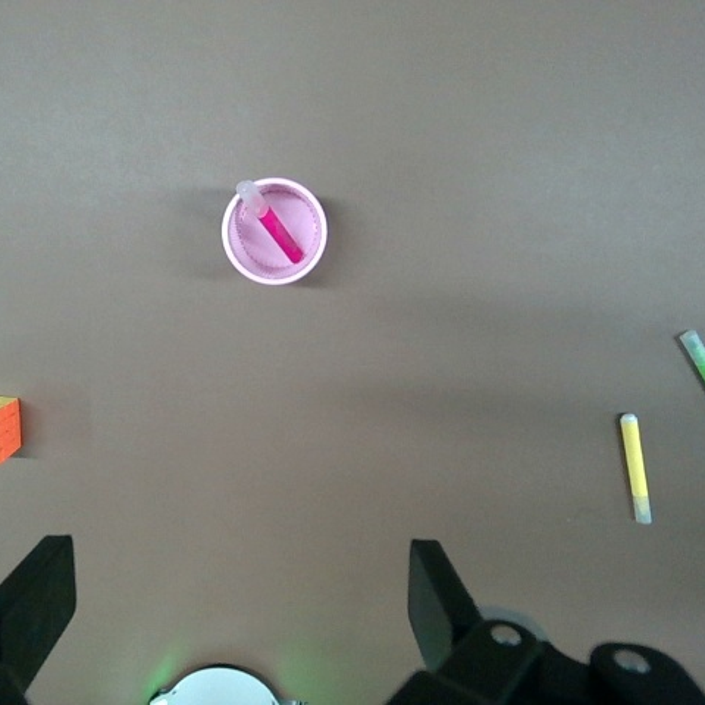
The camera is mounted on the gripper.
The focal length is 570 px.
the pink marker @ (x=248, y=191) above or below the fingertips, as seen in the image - above
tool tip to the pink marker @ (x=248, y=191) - 0.365 metres
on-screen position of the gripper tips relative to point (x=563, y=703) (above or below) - above
